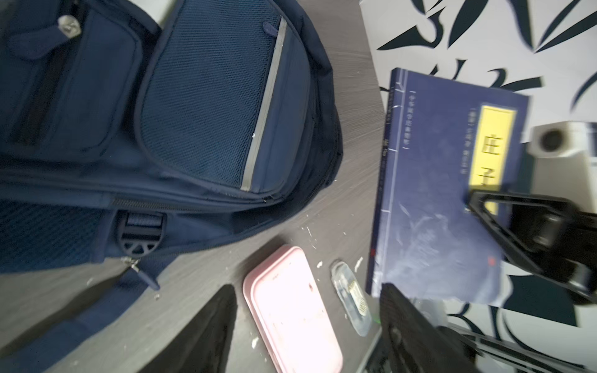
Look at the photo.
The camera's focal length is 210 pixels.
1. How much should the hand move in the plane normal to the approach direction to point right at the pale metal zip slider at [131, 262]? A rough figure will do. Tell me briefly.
It's 147 mm left and 51 mm down.
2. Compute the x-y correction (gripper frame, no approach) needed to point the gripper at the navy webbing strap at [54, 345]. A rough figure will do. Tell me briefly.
It's 184 mm left and 84 mm down.
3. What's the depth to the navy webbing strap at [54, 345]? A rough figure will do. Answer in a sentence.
The camera sees the navy webbing strap at [54, 345] at a depth of 154 mm.
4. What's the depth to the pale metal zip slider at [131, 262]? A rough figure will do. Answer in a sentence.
The camera sees the pale metal zip slider at [131, 262] at a depth of 178 mm.
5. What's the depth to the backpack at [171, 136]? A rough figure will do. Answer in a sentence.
The camera sees the backpack at [171, 136] at a depth of 174 mm.
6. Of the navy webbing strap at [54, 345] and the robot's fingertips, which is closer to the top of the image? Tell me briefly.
The robot's fingertips are closer to the top edge than the navy webbing strap at [54, 345].
